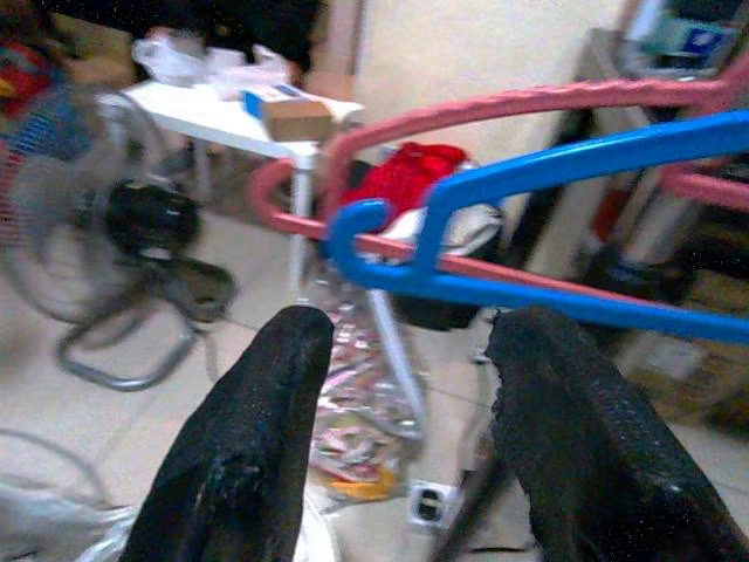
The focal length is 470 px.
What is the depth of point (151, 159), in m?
1.039
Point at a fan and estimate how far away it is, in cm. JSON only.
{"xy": [97, 228], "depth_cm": 93.3}
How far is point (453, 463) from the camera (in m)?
0.949
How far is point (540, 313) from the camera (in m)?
0.090
